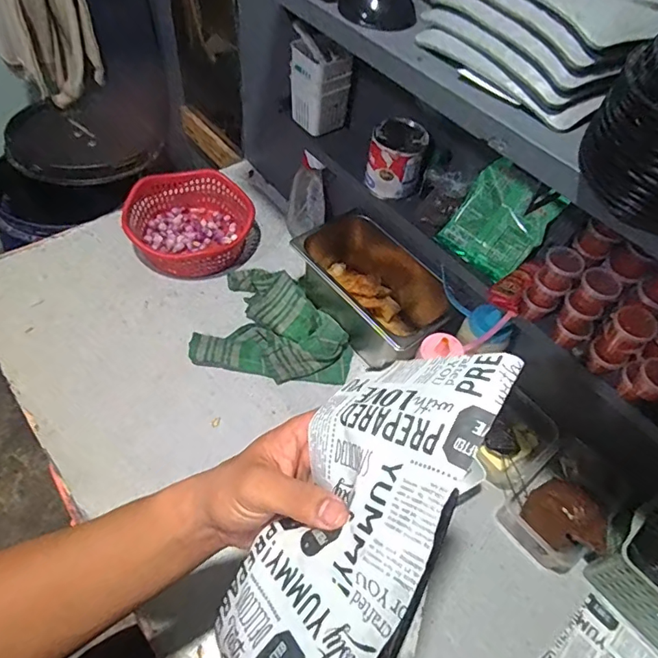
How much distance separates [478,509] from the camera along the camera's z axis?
2.275ft

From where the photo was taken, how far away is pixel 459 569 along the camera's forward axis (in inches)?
25.55

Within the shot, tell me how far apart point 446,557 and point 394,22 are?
63.1 cm

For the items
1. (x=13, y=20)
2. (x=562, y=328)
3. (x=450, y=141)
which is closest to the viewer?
(x=562, y=328)

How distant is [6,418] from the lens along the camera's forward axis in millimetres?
1640

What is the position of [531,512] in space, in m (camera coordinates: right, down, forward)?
(0.275, 0.251, 0.661)

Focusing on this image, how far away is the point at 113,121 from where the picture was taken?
1.31 metres

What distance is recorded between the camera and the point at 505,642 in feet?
1.99

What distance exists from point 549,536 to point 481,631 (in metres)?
0.15

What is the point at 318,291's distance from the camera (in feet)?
2.78

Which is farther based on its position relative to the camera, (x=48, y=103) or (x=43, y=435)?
(x=48, y=103)

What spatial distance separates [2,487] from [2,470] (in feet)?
0.18

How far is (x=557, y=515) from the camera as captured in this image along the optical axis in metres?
0.65

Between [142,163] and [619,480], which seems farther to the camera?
[142,163]

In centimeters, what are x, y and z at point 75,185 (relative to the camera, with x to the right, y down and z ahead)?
(-61.6, -34.8, 118.1)

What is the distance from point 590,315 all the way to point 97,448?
668mm

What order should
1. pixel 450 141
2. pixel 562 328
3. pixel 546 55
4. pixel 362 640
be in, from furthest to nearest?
pixel 450 141 > pixel 562 328 > pixel 546 55 > pixel 362 640

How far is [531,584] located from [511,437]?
0.20 meters

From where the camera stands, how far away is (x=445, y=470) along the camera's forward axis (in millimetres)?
243

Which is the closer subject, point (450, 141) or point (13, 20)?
point (450, 141)

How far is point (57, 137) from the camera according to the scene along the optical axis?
127.5cm

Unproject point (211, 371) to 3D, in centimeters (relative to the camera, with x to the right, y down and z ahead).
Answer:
(-18.8, 6.8, 77.4)

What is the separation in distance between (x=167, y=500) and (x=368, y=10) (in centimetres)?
43.0
